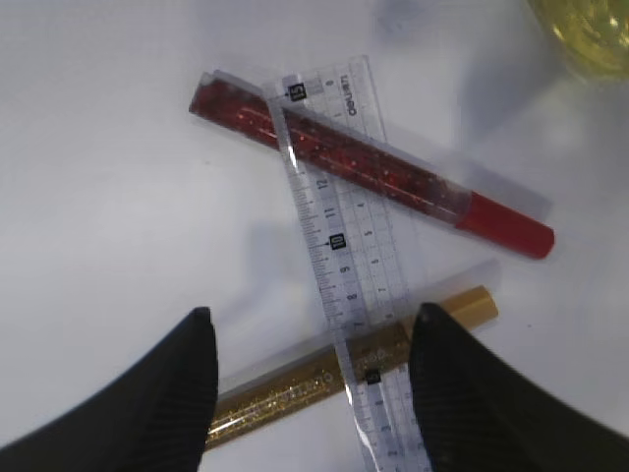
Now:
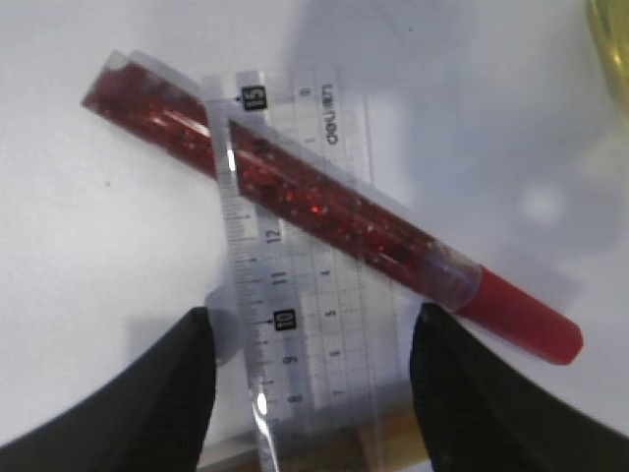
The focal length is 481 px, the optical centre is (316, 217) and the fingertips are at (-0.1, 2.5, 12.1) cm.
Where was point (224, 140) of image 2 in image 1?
[281, 123]
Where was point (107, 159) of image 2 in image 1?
[205, 148]
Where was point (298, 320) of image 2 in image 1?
[346, 240]
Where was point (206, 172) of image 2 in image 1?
[271, 146]
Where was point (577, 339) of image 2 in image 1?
[550, 236]
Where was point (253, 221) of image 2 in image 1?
[307, 176]
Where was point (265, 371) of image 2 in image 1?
[329, 279]
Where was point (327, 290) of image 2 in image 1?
[363, 217]
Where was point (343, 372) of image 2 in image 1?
[383, 274]
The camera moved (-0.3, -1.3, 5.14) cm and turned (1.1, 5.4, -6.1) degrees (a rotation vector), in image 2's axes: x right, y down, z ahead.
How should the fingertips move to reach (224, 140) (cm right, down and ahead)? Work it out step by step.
Match in image 1: (281, 123)
Lens distortion: small
Corrected for the turn = (281, 123) rotated by (-1.1, -5.4, 6.1) degrees = (245, 126)
Parallax in x = 245 − 224 = 21 px
Pixels from centre = 245 − 316 = -71 px
Depth = (focal length × move right − pixels from centre × move ahead) / parallax = (481 × (-0.3) − (-71) × 5.14) / 21 = (-144.3 − (-364.94)) / 21 = 220.64 / 21 = 10.5 cm
Right of the camera = (x − centre x) × depth / focal length = (224 − 316) × 10.5 / 481 = -2.0 cm
Down from the camera = (y − centre y) × depth / focal length = (140 − 217) × 10.5 / 481 = -1.7 cm
From the fingertips = (right, down, depth) − fingertips = (-2.0, -1.7, 10.5) − (-0.1, 2.5, 12.1) = (-1.9, -4.2, -1.6) cm
Is that point where the fingertips would close? no
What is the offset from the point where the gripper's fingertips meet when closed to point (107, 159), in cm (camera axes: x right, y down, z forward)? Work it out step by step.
Match in image 1: (205, 148)
Lens distortion: small
Corrected for the turn = (205, 148) rotated by (-1.1, -5.4, 6.1) degrees = (164, 142)
Parallax in x = 164 − 107 = 57 px
Pixels from centre = 164 − 316 = -152 px
Depth = (focal length × move right − pixels from centre × move ahead) / parallax = (481 × (-0.3) − (-152) × 5.14) / 57 = (-144.3 − (-781.28)) / 57 = 636.98 / 57 = 11.2 cm
Right of the camera = (x − centre x) × depth / focal length = (107 − 316) × 11.2 / 481 = -4.9 cm
Down from the camera = (y − centre y) × depth / focal length = (159 − 217) × 11.2 / 481 = -1.4 cm
From the fingertips = (right, down, depth) − fingertips = (-4.9, -1.4, 11.2) − (-0.1, 2.5, 12.1) = (-4.8, -3.9, -0.9) cm
Is that point where the fingertips would close? no
